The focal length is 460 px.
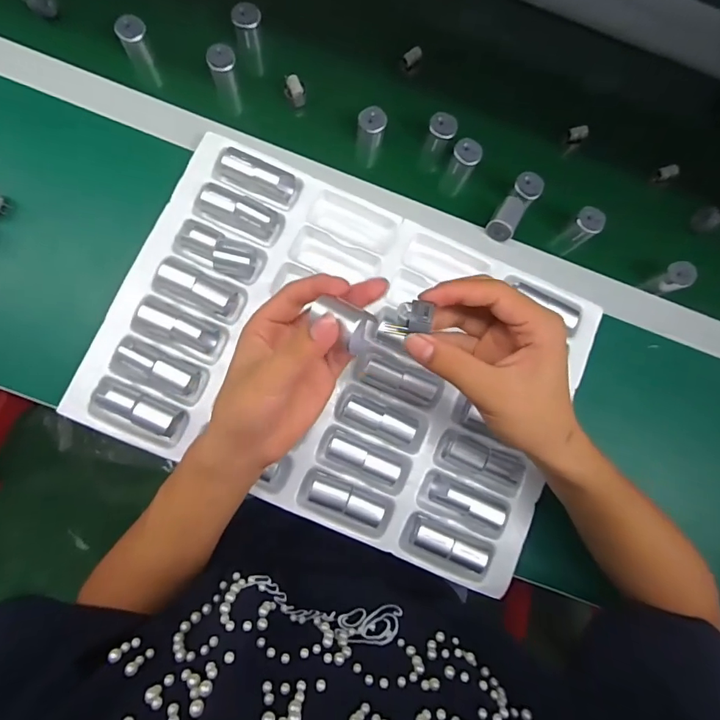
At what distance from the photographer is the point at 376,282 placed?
29.9cm

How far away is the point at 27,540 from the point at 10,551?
0.038 meters

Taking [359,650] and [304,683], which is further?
[359,650]

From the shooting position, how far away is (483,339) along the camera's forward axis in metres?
0.325

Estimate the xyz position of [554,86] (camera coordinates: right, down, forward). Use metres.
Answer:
(0.380, -0.535, 0.892)

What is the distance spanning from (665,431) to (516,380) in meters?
0.373

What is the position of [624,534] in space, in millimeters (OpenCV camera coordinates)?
(201, 132, 346)

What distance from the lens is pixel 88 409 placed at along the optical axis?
0.427 meters

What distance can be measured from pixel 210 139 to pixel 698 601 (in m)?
0.609

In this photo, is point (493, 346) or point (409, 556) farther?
point (409, 556)

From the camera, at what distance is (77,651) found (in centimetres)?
29.0

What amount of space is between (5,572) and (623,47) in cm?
170.3

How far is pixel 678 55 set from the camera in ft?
2.606

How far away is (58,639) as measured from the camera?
303 millimetres

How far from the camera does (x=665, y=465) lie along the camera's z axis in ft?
1.771

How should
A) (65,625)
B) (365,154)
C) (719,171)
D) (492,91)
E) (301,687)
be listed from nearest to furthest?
(301,687), (65,625), (365,154), (719,171), (492,91)

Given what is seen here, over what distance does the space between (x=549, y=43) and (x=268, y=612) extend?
41.15 inches

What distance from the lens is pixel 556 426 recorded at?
29.6 cm

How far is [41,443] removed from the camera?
1050mm

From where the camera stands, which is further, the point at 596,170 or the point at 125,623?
the point at 596,170

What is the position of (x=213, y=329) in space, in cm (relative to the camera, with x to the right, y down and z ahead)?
(-14.0, -2.9, 43.6)

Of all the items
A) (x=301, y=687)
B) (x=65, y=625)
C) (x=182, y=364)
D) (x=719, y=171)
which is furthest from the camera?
(x=719, y=171)

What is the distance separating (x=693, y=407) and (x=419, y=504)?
0.343 meters
